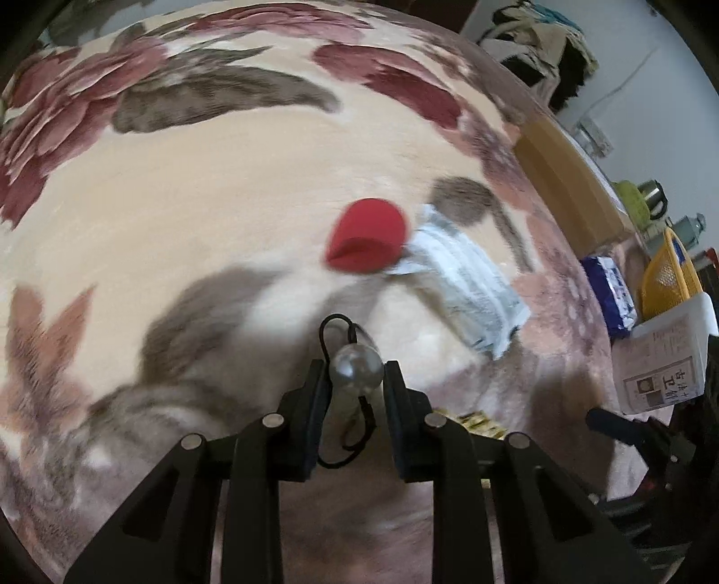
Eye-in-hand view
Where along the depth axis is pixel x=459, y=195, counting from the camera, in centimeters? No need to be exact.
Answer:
20 centimeters.
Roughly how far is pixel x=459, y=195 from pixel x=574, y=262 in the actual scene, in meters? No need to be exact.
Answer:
0.15 meters.
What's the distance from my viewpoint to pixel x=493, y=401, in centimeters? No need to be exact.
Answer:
16 centimeters.
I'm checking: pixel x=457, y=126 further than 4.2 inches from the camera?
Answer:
Yes.
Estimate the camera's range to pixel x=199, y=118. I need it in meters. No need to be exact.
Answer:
0.18 meters.
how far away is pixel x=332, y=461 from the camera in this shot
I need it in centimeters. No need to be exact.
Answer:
12 centimeters.
